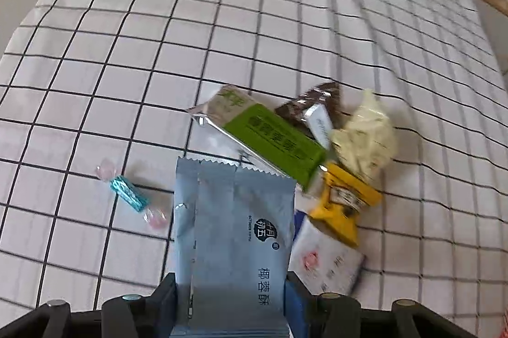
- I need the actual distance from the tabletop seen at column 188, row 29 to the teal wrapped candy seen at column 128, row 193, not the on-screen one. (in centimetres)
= 18.5
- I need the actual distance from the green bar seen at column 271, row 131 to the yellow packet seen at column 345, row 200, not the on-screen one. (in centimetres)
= 8.3
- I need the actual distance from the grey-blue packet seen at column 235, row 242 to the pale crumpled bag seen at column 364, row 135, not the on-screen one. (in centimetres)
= 17.7
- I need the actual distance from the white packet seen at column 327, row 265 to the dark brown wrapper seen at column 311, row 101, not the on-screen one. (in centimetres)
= 13.8
